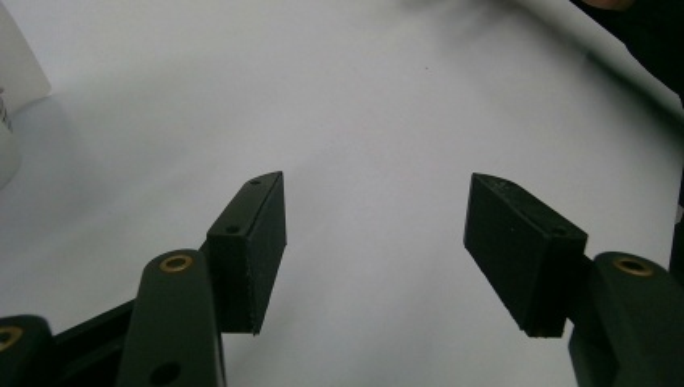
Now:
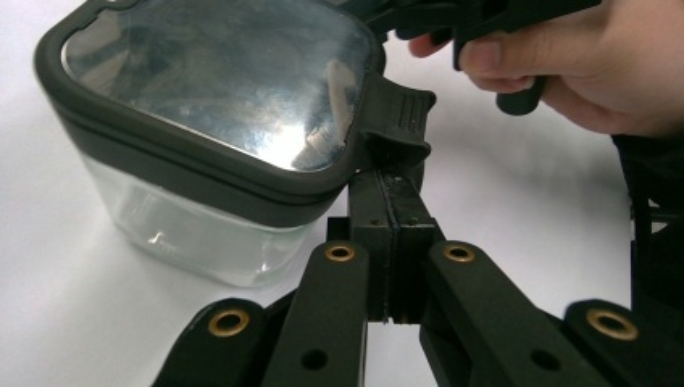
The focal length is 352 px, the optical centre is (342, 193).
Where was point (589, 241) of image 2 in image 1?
[640, 199]
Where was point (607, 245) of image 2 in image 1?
[656, 206]
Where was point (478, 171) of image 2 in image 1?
[546, 127]
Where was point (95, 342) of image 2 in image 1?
hidden
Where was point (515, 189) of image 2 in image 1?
[577, 146]
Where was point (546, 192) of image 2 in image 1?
[604, 154]
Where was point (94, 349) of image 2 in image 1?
hidden
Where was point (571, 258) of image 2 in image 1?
[622, 208]
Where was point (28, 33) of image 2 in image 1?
out of view
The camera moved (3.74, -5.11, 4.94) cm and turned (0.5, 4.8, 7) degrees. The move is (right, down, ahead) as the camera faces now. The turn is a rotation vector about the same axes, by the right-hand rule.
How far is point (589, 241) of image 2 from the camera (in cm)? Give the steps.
In image 1: (640, 199)
Lens distortion: small
With the camera's turn undone = (640, 199) rotated by (-0.5, -4.8, -7) degrees = (591, 169)
Parallax in y = 169 − 241 = -72 px
Pixels from centre = 169 − 193 = -24 px
Depth = (focal length × move down − pixels from centre × move ahead) ÷ parallax = (352 × (-5.11) − (-24) × 4.94) ÷ (-72) = (-1798.72 − (-118.56)) ÷ (-72) = -1680.16 ÷ (-72) = 23.3 cm
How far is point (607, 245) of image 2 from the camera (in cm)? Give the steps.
In image 1: (656, 206)
Lens distortion: small
With the camera's turn undone = (656, 206) rotated by (-0.5, -4.8, -7) degrees = (606, 174)
Parallax in y = 174 − 245 = -71 px
Pixels from centre = 174 − 193 = -19 px
Depth = (focal length × move down − pixels from centre × move ahead) ÷ parallax = (352 × (-5.11) − (-19) × 4.94) ÷ (-71) = (-1798.72 − (-93.86)) ÷ (-71) = -1704.86 ÷ (-71) = 24.0 cm
